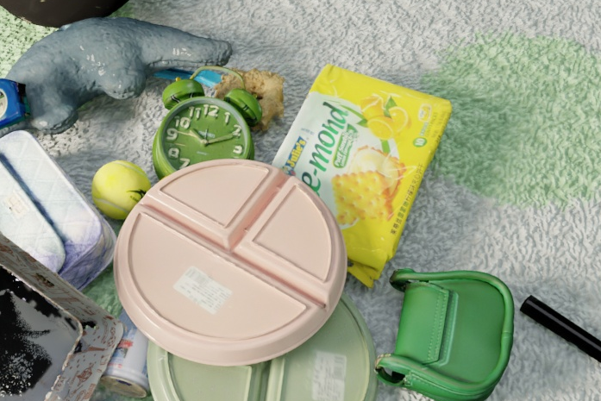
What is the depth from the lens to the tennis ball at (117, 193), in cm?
87.1
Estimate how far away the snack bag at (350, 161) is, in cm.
86.3
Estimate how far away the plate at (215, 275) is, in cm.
76.8
